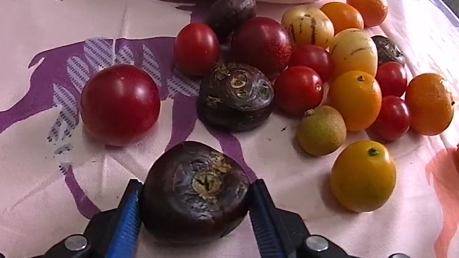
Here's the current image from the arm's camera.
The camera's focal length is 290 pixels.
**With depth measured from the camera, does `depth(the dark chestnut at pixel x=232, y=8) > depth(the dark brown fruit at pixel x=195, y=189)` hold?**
Yes

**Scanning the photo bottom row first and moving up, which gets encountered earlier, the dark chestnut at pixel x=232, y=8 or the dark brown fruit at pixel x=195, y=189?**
The dark brown fruit

